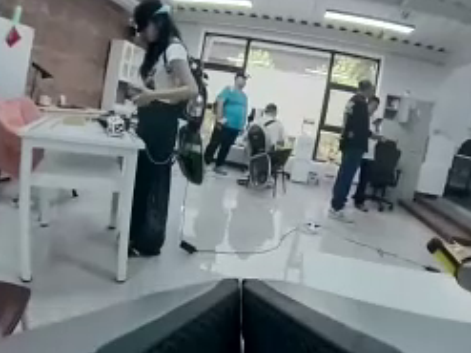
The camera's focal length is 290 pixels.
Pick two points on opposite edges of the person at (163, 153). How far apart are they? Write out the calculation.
True size ≈ 150.6 cm
Opposite edges: (163, 4), (163, 245)
Apparent size = 245 − 4 = 241 px
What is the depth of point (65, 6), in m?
3.274
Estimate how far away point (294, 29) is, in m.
4.939
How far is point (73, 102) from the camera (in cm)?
379.2
